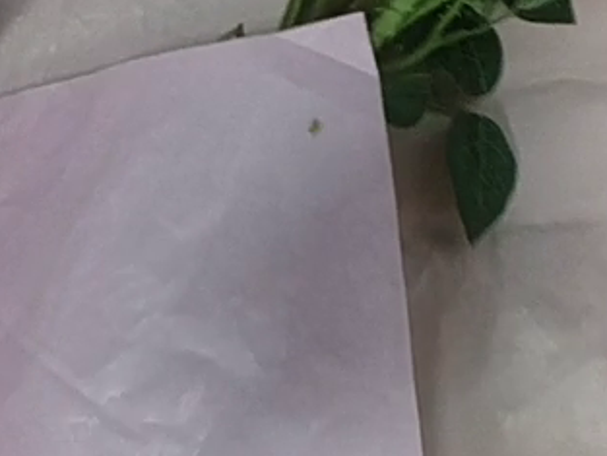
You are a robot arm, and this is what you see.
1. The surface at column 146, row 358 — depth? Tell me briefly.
About 21.4 centimeters.
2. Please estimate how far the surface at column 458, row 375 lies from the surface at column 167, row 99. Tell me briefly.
Estimated: 13.5 centimeters.
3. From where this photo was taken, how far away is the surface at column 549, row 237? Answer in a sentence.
The depth is 22.1 centimeters.
